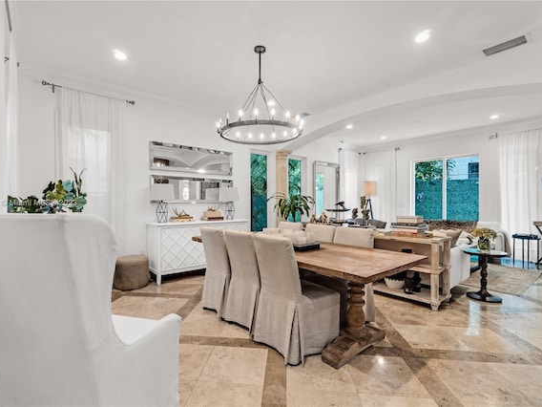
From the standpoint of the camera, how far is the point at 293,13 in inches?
96.0

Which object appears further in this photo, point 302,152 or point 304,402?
point 302,152

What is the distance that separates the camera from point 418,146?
7561 millimetres

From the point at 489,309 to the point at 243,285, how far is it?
8.91 ft

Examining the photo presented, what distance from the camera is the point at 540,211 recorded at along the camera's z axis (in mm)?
5637

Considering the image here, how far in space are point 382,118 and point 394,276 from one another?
3.48m

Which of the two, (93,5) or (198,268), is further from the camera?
(198,268)

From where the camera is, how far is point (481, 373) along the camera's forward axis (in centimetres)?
195

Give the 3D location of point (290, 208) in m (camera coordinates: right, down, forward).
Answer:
(0.36, 0.10, 5.26)

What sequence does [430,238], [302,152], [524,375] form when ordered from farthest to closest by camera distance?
[302,152]
[430,238]
[524,375]

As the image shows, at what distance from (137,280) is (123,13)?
9.87ft

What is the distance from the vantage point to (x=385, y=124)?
6068mm

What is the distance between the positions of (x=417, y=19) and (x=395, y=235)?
2172 millimetres

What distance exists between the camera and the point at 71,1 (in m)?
2.21

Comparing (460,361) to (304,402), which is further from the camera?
(460,361)

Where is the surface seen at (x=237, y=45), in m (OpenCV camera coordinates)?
(-0.36, -1.66, 2.88)

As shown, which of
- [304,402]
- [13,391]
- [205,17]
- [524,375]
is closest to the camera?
[13,391]

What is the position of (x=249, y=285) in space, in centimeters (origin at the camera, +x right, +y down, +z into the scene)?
(-20, 74, 249)

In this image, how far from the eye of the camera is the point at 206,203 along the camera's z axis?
487cm

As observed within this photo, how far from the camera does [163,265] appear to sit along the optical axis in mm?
3871

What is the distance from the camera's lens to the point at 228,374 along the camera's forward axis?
6.14 feet

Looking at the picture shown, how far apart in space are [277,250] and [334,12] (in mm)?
2117

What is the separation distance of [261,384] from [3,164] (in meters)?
2.04
